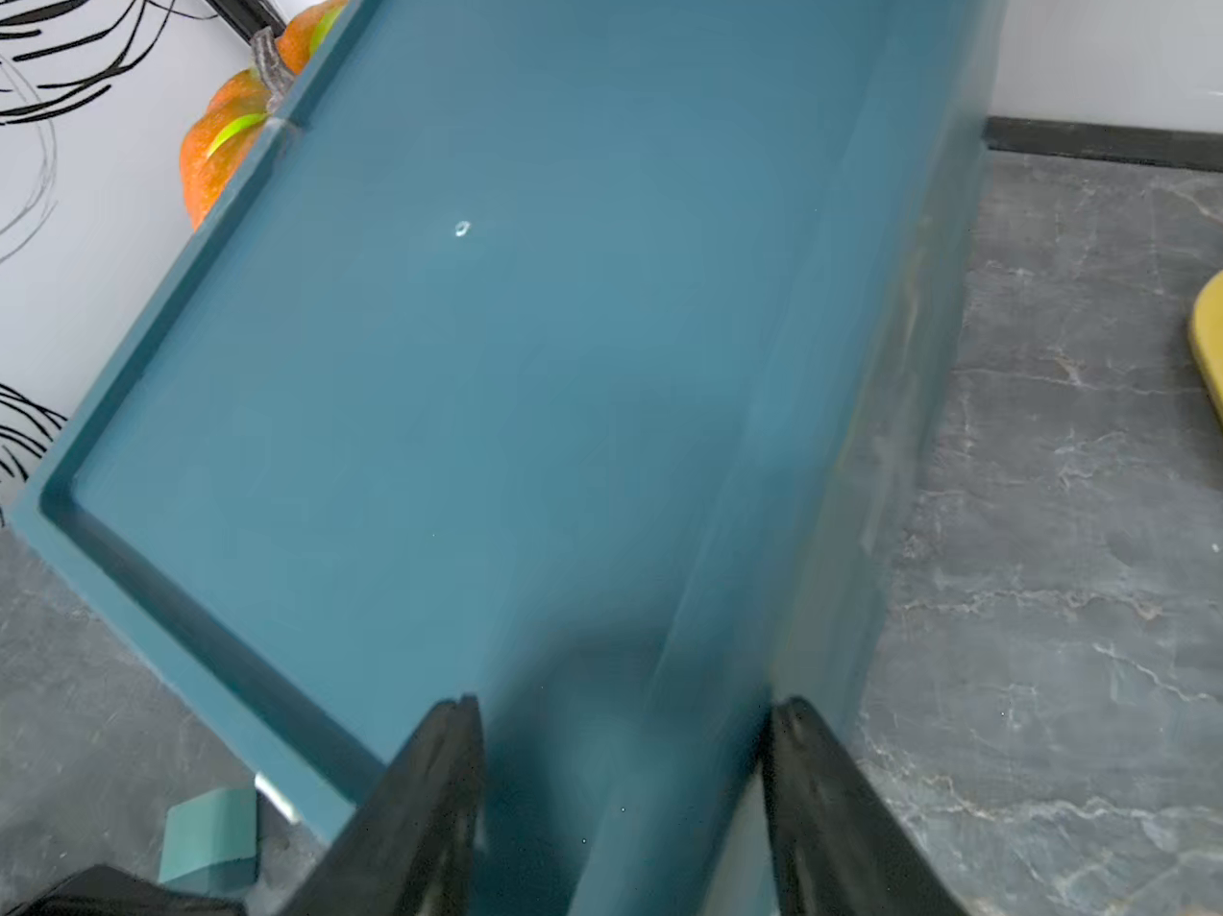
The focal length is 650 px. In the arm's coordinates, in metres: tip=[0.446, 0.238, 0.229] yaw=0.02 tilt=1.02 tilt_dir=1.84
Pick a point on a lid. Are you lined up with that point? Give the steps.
Lid: at (516, 291)
Where the gripper would land if lowered straight down: (624, 732)
Offset right in the picture ≈ -0.021 m
Offset up in the picture ≈ 0.075 m
Picture right, in the arm's axes = (cos(yaw), sin(yaw)) = (cos(0.02), sin(0.02)) = (1.000, 0.020)
Picture up, in the arm's axes = (-sin(yaw), cos(yaw)) = (-0.020, 1.000)
Move = offset right × picture right + offset up × picture up = -0.021 × (1.000, 0.020) + 0.075 × (-0.020, 1.000) = (-0.023, 0.075) m
Target = tip + move = (0.446, 0.238) + (-0.023, 0.075) = (0.423, 0.313) m
Distance to move = √((-0.023)² + 0.075²) = 0.078 m
Lined up (within 0.02 m)? 0.078 ≥ 0.02, so no
